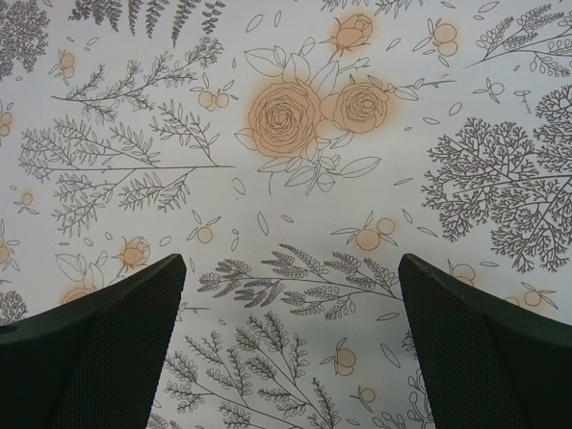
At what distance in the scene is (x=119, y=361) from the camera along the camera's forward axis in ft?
0.317

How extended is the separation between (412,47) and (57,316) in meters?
0.184

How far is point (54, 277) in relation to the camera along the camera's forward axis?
24.1 centimetres

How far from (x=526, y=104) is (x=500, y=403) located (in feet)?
0.475

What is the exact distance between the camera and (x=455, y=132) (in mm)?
177

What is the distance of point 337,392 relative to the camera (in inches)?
7.40

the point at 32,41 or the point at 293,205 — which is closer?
the point at 293,205

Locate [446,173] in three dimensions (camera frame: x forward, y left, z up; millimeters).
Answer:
(177, -76, 19)

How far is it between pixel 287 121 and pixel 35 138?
0.173 meters

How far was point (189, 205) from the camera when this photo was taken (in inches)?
8.48

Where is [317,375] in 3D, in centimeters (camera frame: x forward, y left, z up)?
(19.1, -1.6, -8.2)

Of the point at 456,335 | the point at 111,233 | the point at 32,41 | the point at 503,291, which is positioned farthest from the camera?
the point at 32,41

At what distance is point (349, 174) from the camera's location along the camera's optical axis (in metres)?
0.190

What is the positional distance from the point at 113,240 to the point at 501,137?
218 mm

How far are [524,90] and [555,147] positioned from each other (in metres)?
0.029

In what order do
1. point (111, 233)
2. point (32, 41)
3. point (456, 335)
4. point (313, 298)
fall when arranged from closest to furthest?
point (456, 335)
point (313, 298)
point (111, 233)
point (32, 41)

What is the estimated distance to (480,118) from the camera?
0.174m

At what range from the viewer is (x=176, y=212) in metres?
0.218

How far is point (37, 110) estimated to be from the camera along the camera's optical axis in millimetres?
250

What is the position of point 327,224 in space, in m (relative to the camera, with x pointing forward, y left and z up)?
(0.192, -0.021, -0.005)

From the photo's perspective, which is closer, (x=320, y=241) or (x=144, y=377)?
(x=144, y=377)

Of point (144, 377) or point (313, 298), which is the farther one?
point (313, 298)

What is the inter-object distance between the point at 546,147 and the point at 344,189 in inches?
3.65
